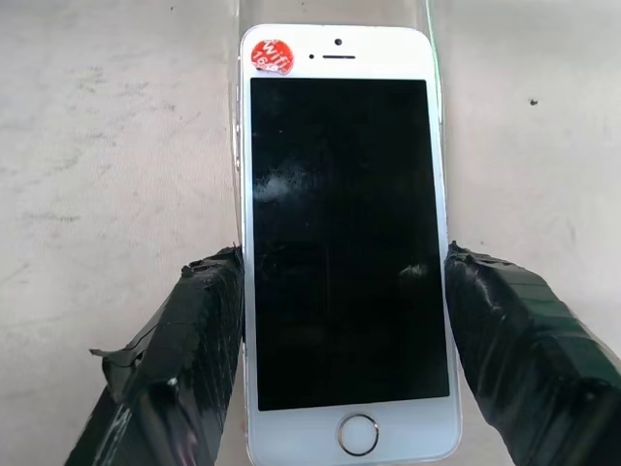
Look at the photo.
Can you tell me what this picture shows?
A white smartphone with a dark screen sits between my two black-wrapped gripper fingers, above a pale surface.

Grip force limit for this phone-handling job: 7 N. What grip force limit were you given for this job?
The grip force limit is 7 N.

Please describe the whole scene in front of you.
A white phone with a black, unlit screen and a round home button is between my two gripper fingers, which are wrapped in shiny black material. A round red sticker with white lettering is at the phone's top left corner. Behind it is a pale, slightly marked surface with a small dark speck on the right.

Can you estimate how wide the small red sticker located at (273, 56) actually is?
Looks like 1.2 centimetres.

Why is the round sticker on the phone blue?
It isn't blue; it's red.

